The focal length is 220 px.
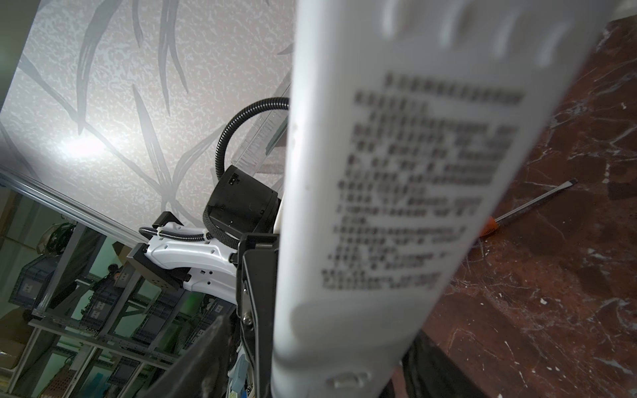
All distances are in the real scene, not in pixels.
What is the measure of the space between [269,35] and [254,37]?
3.9 centimetres

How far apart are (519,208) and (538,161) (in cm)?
8.0

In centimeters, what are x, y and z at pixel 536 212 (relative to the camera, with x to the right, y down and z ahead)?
(31.9, 1.5, 31.6)

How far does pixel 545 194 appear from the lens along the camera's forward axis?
0.317m

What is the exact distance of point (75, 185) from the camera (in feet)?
2.173

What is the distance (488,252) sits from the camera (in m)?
0.341

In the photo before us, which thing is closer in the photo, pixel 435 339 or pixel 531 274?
pixel 531 274

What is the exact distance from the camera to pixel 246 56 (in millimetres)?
620

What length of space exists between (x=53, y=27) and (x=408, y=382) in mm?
934

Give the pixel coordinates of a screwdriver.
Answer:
[490, 228]

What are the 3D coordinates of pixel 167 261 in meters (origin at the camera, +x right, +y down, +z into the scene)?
(-0.230, 0.092, 0.362)

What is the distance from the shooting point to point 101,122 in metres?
0.621

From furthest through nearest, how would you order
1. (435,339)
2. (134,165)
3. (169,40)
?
(134,165) > (169,40) > (435,339)

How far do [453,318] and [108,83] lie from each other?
917 mm

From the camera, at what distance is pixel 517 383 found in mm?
246

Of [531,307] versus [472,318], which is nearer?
[531,307]

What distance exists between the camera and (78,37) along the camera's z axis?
561 mm

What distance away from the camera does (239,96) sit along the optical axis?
2.122 feet
